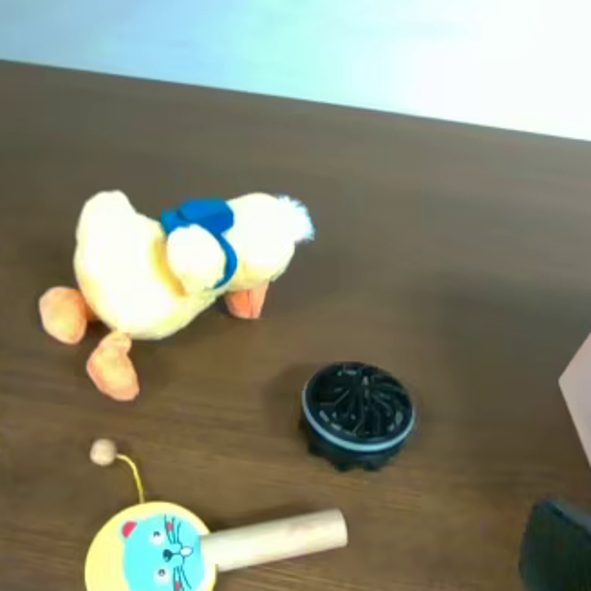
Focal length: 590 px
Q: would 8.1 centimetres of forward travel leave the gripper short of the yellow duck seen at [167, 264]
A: yep
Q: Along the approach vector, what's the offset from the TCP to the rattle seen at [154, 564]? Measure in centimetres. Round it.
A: 9
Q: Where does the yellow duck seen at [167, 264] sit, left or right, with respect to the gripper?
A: left
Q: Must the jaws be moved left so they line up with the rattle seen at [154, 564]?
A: yep
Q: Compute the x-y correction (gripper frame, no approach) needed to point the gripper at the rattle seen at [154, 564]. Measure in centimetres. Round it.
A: left: 4, down: 10
